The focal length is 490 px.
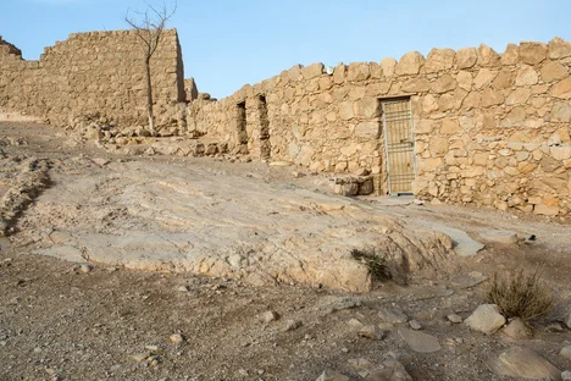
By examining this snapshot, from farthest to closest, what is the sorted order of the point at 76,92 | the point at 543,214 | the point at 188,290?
the point at 76,92, the point at 543,214, the point at 188,290

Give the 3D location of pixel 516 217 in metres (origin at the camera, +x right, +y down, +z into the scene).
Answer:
(3.36, 0.40, 6.93)

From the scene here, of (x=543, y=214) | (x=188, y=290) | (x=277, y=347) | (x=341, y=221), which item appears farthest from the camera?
(x=543, y=214)

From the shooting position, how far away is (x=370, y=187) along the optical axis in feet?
28.7

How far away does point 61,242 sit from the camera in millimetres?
4608

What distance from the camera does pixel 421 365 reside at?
9.76 feet

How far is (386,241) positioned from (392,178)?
4.08 m

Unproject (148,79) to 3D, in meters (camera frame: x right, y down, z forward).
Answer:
(-4.14, -3.34, 14.77)

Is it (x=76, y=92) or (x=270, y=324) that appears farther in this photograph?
(x=76, y=92)

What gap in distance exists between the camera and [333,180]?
8.21 metres

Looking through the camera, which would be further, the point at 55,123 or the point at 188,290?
the point at 55,123

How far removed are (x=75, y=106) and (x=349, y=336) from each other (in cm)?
1457

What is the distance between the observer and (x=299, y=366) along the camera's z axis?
293 cm

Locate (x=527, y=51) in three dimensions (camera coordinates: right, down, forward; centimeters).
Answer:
(354, -202, 691)

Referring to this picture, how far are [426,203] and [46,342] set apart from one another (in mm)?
6128

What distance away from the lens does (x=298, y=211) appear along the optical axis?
554 centimetres

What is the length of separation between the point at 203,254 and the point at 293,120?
19.8 ft

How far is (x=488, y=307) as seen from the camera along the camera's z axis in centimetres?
358

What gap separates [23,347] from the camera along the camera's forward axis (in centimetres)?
301

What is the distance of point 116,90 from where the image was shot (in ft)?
50.5

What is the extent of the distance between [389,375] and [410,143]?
606 centimetres

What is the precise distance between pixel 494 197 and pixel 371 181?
7.11ft

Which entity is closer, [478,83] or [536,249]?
[536,249]
